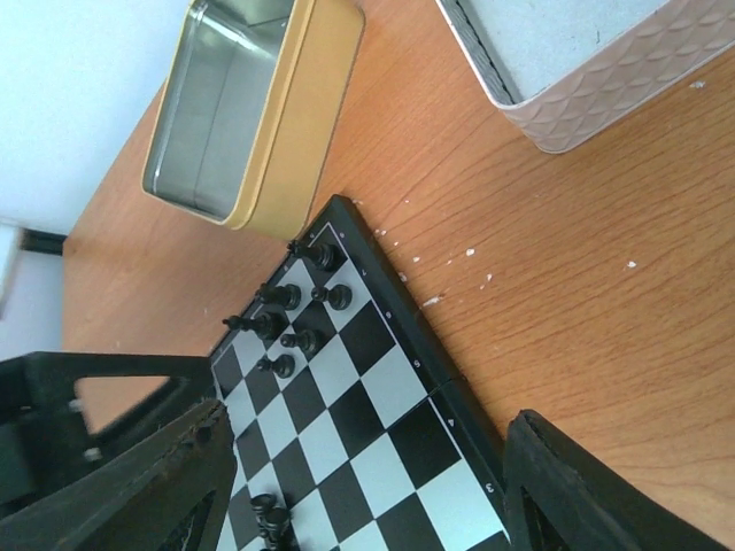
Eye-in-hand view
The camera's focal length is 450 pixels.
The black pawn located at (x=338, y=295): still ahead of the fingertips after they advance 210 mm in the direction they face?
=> No
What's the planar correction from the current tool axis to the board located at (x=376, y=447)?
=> 2 mm right, then 117 mm down
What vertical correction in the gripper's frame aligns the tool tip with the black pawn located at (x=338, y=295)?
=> 60 mm down
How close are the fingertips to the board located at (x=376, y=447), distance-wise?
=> 152 mm
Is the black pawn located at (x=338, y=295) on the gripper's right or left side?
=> Left
